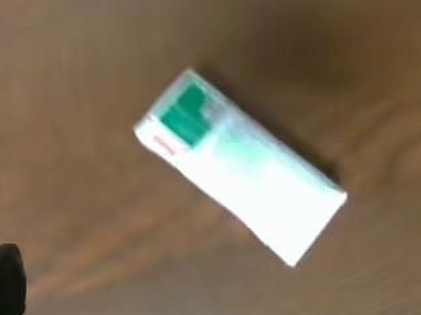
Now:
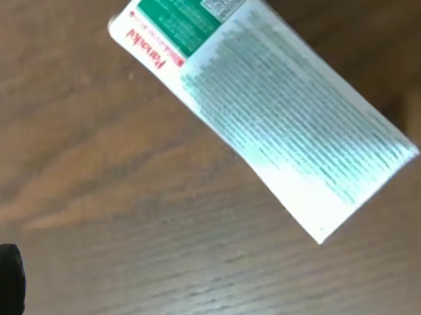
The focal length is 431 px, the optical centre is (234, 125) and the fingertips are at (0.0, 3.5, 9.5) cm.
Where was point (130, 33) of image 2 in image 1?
[150, 135]
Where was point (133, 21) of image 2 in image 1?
[152, 127]
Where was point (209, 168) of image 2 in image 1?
[208, 229]
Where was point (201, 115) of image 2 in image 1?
[205, 186]
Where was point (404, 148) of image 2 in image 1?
[340, 194]
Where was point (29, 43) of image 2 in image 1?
[62, 148]
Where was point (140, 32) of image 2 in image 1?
[157, 134]
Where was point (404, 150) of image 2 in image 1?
[340, 195]
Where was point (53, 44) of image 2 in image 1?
[81, 148]
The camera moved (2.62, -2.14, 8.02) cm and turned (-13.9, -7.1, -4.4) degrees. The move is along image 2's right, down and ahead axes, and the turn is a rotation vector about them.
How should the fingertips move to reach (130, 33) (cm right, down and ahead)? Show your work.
In image 1: (150, 135)
Lens distortion: small
Without the rotation = (150, 135) rotated by (13.9, 7.1, 4.4) degrees = (207, 25)
Shift in x = 207 - 130 = 77 px
Pixels from centre = 207 - 234 = -27 px
Depth = (focal length * move right - pixels from centre * move ahead) / shift = (431 * 2.62 - (-27) * 8.02) / 77 = (1129.22 - (-216.54)) / 77 = 1345.76 / 77 = 17.5 cm
Right of the camera = (x - centre x) * depth / focal length = (130 - 234) * 17.5 / 431 = -4.2 cm
Down from the camera = (y - centre y) * depth / focal length = (33 - 125) * 17.5 / 431 = -3.7 cm
Offset = (right, down, depth) - fingertips = (-4.2, -3.7, 17.5) - (0.0, 3.5, 9.5) = (-4.2, -7.2, 8.0) cm
Between the fingers? no
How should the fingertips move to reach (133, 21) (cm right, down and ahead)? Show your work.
In image 1: (152, 127)
Lens distortion: small
Without the rotation = (152, 127) rotated by (13.9, 7.1, 4.4) degrees = (209, 17)
Shift in x = 209 - 133 = 76 px
Pixels from centre = 209 - 234 = -25 px
Depth = (focal length * move right - pixels from centre * move ahead) / shift = (431 * 2.62 - (-25) * 8.02) / 76 = (1129.22 - (-200.5)) / 76 = 1329.72 / 76 = 17.5 cm
Right of the camera = (x - centre x) * depth / focal length = (133 - 234) * 17.5 / 431 = -4.1 cm
Down from the camera = (y - centre y) * depth / focal length = (21 - 125) * 17.5 / 431 = -4.2 cm
Offset = (right, down, depth) - fingertips = (-4.1, -4.2, 17.5) - (0.0, 3.5, 9.5) = (-4.1, -7.7, 8.0) cm
Between the fingers? no
